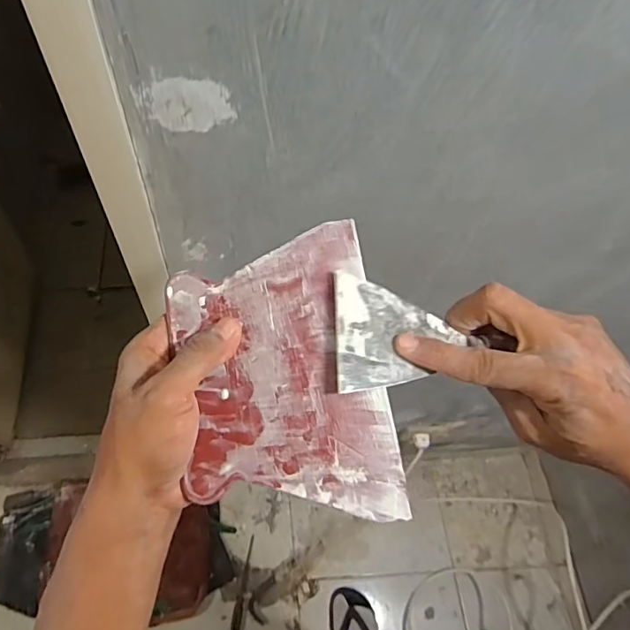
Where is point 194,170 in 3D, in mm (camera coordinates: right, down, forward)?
(-101, -116, 408)

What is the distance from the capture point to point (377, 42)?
32.8cm

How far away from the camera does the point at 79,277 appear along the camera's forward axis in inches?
64.83

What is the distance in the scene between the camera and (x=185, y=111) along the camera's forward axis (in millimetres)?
355

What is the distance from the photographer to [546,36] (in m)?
0.339

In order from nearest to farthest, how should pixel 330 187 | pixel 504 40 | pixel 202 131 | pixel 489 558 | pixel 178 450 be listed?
pixel 178 450 → pixel 504 40 → pixel 202 131 → pixel 330 187 → pixel 489 558

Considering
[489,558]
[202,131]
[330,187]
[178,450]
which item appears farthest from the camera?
[489,558]

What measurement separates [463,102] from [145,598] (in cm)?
38.2

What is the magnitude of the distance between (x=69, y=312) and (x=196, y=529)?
81.1 cm

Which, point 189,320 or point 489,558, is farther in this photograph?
point 489,558

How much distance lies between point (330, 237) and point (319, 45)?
0.119 m

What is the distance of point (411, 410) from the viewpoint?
47.12 inches

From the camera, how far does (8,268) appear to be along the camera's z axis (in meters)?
1.418

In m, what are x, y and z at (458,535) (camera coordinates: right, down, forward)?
(0.359, 0.585, 1.468)

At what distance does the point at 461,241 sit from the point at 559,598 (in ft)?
4.124

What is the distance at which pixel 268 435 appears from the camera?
296 mm

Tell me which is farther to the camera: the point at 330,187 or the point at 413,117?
the point at 330,187

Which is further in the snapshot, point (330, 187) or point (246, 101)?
point (330, 187)

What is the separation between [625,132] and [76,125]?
0.400 meters

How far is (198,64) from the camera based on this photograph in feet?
1.057

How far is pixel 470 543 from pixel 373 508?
52.47 inches

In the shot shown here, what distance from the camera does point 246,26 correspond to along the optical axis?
30.5 cm

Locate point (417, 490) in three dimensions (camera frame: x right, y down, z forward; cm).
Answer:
(25.9, 47.9, 148.9)
